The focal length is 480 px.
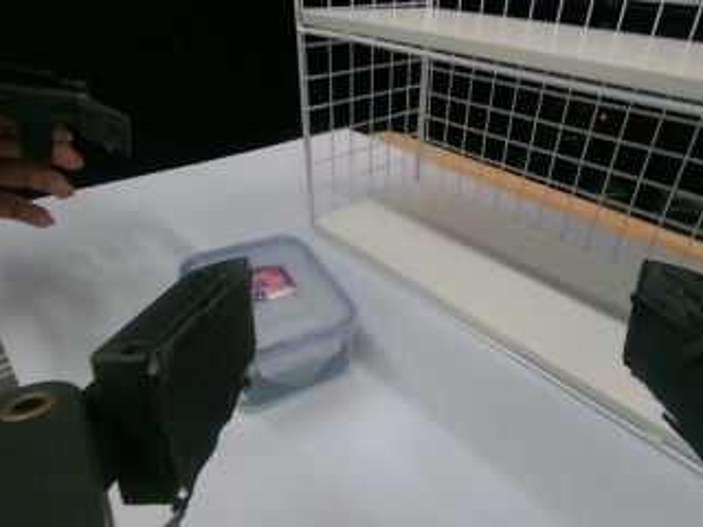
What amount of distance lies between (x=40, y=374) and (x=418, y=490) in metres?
0.253

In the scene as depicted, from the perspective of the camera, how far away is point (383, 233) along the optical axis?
1.494 ft

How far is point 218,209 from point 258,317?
26.4cm

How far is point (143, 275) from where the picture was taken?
42.4 centimetres

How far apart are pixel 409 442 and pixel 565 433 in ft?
0.312

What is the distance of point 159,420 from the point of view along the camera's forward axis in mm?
65

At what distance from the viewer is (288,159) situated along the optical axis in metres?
0.660

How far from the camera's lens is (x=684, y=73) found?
8.44 inches

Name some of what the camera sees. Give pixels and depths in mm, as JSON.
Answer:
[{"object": "box", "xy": [286, 315], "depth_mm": 296}]

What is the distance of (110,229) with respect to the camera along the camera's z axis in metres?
0.492

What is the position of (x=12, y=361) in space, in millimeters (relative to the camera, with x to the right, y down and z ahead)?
(-226, 65, 338)

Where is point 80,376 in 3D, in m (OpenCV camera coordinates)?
(-0.175, 0.073, 0.324)

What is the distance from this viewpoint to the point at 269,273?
332 mm

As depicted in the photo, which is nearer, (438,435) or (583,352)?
(438,435)

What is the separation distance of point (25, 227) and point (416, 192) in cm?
39.7

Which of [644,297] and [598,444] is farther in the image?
[598,444]

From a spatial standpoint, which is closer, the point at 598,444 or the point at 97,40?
the point at 598,444

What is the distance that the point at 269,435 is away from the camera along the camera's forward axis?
0.929 ft
